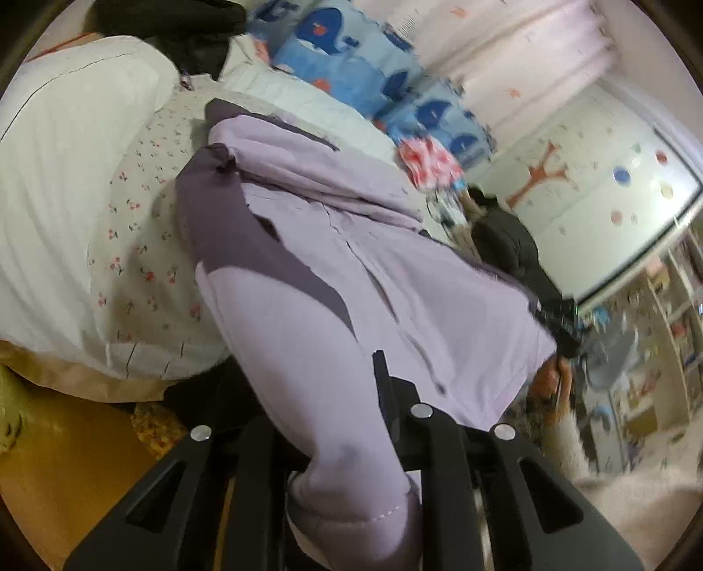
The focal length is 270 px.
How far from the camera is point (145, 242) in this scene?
0.675 feet

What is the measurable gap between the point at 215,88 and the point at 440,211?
1.051 meters

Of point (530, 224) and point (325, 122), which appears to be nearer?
point (325, 122)

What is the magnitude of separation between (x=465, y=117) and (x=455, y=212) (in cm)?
69.9

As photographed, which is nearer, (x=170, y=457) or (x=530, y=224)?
(x=170, y=457)

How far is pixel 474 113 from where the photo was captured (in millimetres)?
1256

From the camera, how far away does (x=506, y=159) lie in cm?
171.9

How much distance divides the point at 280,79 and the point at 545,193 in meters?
1.830

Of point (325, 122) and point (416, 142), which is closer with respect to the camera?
point (325, 122)

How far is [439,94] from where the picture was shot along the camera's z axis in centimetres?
105.1

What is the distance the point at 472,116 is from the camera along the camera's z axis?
127.9 cm

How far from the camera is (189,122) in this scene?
1.120 ft

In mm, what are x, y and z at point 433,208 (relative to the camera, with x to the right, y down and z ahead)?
(347, -373, 1088)

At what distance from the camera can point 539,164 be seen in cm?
151.5

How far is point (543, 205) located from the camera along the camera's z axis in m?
1.512

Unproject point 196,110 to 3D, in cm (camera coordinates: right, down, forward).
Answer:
(-31.0, -36.7, 38.0)

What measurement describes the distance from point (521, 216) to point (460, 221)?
87.5 cm
